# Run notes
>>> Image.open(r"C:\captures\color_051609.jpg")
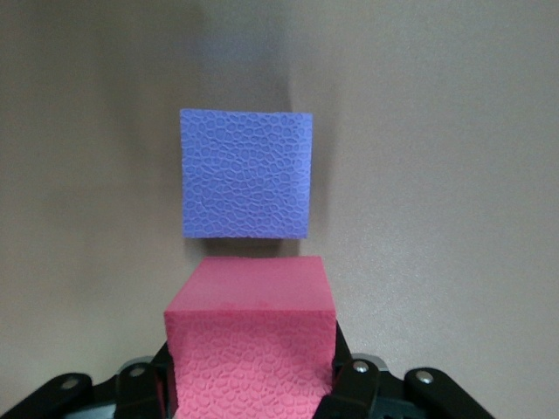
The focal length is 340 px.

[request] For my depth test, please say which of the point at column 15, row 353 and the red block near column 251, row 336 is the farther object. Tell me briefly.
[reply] The point at column 15, row 353, it's more distant.
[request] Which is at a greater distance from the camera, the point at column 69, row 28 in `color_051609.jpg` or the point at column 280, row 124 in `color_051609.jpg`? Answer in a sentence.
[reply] The farther one is the point at column 69, row 28 in `color_051609.jpg`.
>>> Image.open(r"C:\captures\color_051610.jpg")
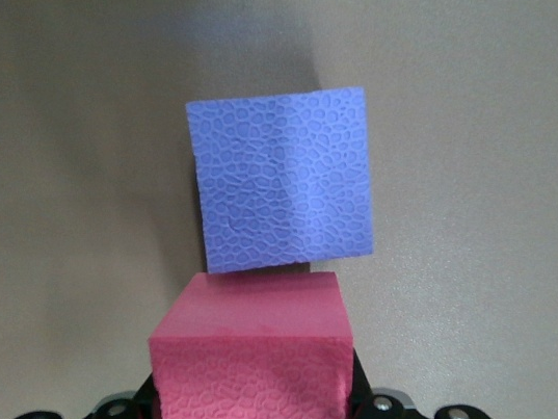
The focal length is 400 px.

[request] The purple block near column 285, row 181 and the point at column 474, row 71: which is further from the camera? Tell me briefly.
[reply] The point at column 474, row 71 lies farther out.
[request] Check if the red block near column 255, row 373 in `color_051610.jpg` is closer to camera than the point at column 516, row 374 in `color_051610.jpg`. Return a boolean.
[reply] True
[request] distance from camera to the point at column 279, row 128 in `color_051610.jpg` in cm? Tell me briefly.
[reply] Looks like 13.3 centimeters.
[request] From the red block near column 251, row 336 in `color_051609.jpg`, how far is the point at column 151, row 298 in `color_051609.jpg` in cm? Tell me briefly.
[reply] 15.3 centimeters
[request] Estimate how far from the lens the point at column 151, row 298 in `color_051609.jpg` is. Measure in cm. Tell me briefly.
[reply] The depth is 24.0 centimeters.
